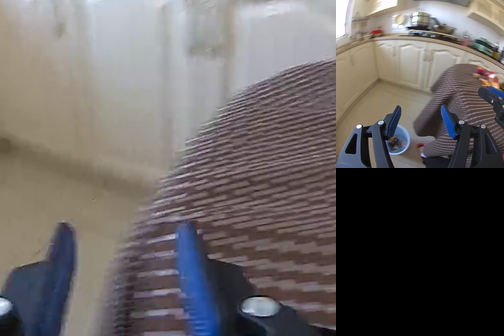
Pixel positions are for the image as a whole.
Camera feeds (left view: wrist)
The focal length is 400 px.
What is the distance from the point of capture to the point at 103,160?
1238 mm

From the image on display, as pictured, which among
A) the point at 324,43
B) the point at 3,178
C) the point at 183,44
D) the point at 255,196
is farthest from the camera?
the point at 3,178

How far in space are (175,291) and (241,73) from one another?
74.6 cm

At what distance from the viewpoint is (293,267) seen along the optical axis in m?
0.188

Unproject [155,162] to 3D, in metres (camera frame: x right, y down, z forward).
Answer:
(-0.036, -0.016, 1.139)

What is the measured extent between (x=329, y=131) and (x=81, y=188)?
1.129 metres

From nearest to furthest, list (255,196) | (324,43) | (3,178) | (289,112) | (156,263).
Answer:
(156,263) → (255,196) → (289,112) → (324,43) → (3,178)

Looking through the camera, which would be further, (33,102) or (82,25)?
(33,102)

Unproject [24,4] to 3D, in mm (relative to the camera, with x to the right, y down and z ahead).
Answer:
(-409, -470, 1023)

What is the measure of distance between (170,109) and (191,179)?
77.7 cm

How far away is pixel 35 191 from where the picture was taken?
1310 millimetres

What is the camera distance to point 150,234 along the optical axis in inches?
8.62

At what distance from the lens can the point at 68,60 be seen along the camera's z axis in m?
1.068

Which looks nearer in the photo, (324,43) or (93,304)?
(324,43)

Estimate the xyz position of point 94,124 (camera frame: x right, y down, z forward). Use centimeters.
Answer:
(-21.8, -12.9, 116.6)

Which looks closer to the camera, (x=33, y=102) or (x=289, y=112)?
(x=289, y=112)

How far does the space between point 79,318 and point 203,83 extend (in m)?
0.651

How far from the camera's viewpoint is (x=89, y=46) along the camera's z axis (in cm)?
100.6

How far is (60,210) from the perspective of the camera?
4.073ft

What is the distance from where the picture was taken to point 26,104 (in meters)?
1.264

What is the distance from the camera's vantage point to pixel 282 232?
20.8 centimetres

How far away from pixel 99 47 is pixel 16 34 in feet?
1.051

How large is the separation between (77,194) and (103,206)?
10.7 centimetres
